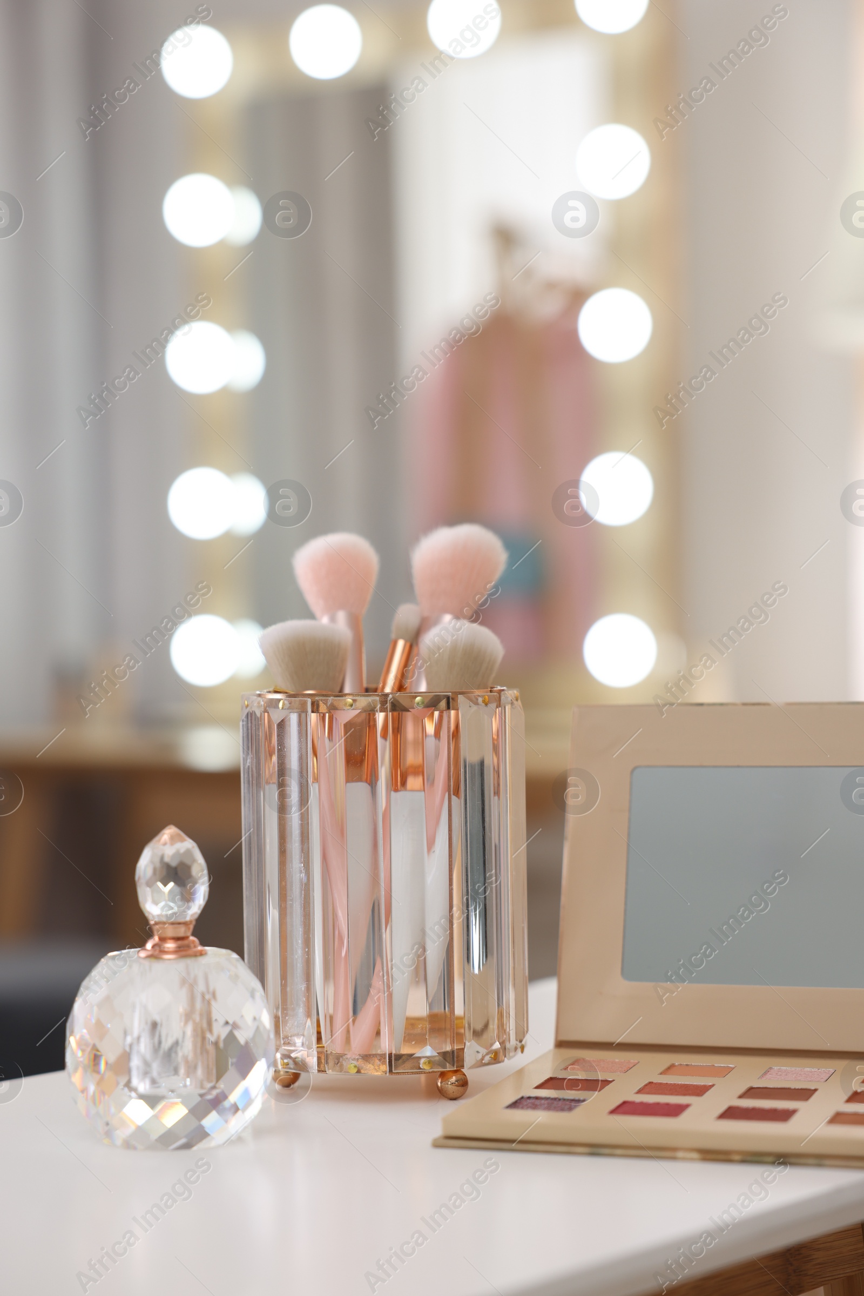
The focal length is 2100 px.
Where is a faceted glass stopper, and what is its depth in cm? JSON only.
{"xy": [171, 878], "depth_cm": 64.5}
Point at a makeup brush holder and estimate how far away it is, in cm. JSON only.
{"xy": [389, 879], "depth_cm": 66.4}
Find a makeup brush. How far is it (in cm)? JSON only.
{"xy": [453, 576], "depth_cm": 70.6}
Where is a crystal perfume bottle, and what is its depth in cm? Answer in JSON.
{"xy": [170, 1021], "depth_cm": 62.1}
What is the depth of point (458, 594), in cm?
70.7
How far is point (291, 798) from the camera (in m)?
0.676
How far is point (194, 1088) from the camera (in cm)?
62.4
